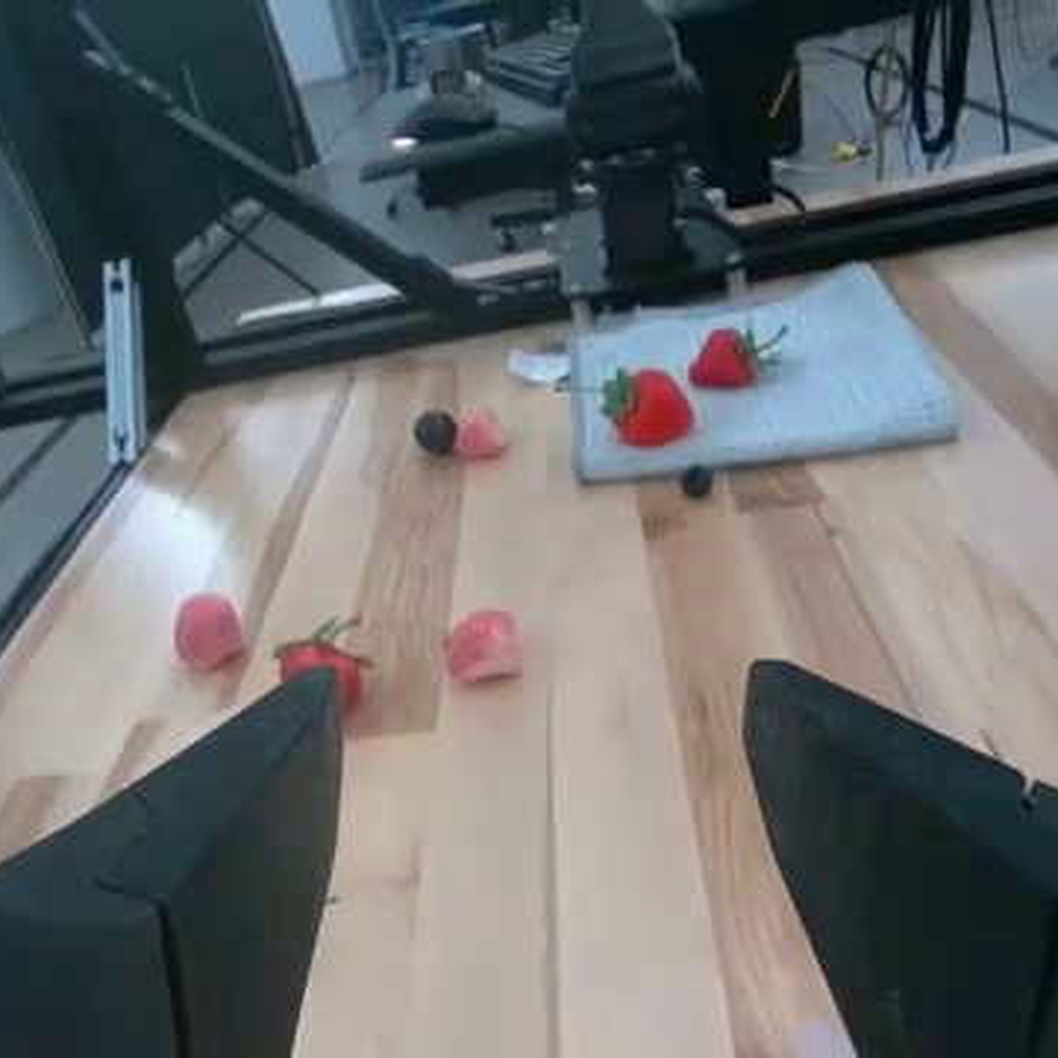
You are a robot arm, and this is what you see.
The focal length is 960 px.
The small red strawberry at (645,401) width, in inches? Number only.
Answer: 1.7
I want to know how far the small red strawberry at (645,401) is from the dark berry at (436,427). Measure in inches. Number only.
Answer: 4.9
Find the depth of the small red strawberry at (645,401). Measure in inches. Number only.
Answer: 18.5
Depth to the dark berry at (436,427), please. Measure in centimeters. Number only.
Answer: 53.8
